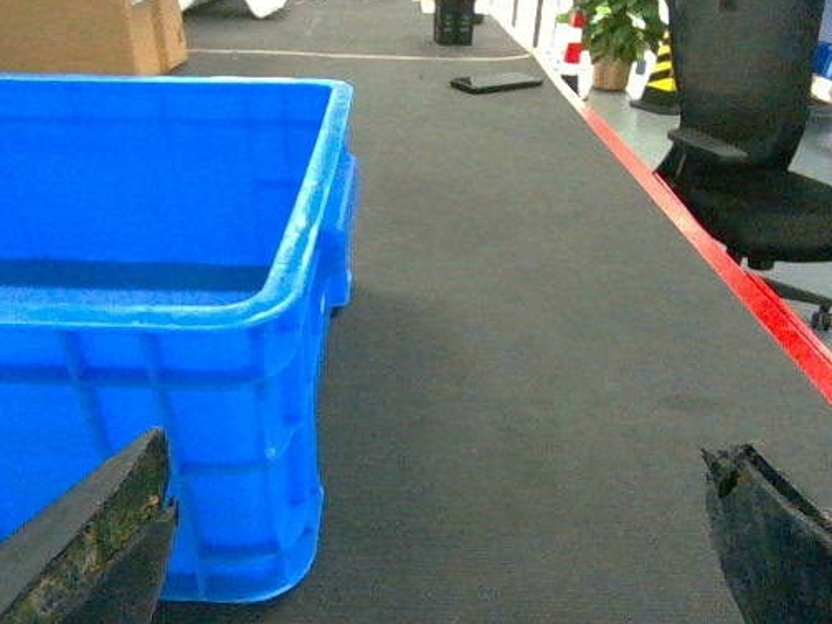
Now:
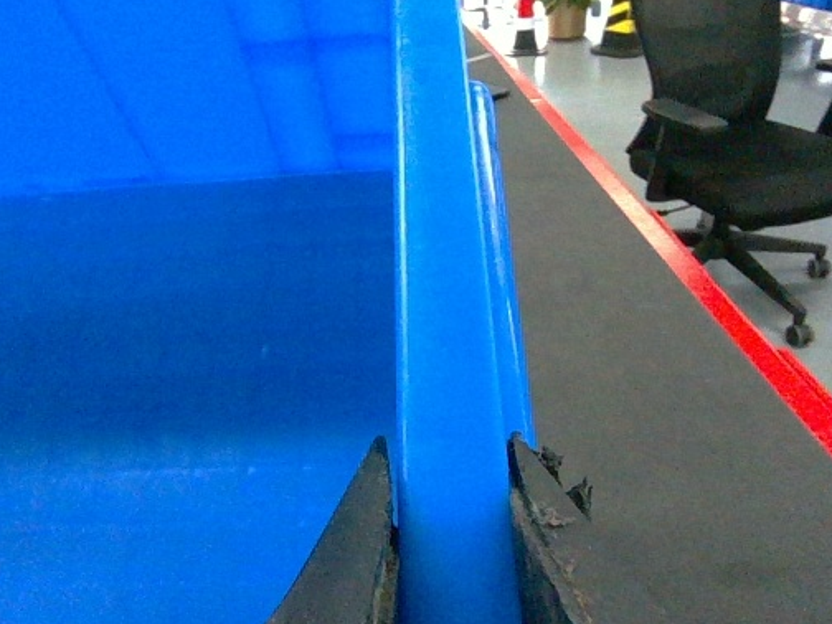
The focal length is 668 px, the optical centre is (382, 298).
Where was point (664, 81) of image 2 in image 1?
[693, 115]
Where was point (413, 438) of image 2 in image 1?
moved
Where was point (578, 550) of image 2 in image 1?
on the gripper
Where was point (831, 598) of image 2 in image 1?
[757, 423]
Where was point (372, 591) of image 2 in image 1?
on the gripper
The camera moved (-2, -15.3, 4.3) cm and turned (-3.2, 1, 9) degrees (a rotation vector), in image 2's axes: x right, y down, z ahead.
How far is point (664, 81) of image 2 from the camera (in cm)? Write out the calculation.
Match in image 1: (693, 115)
Lens distortion: small
Without the rotation = (693, 115) rotated by (3.2, -1, -9) degrees = (649, 30)
Shift in y = 30 − 81 = -51 px
Pixels from centre = 30 − 298 = -268 px
Depth = (focal length × move down − pixels from centre × move ahead) ÷ shift = (668 × (-15.3) − (-268) × 4.3) ÷ (-51) = (-10220.4 − (-1152.4)) ÷ (-51) = -9068 ÷ (-51) = 177.8 cm
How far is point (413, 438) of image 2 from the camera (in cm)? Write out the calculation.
Match in image 1: it moved, so can't triangulate
Estimated depth ≈ 8.8 cm
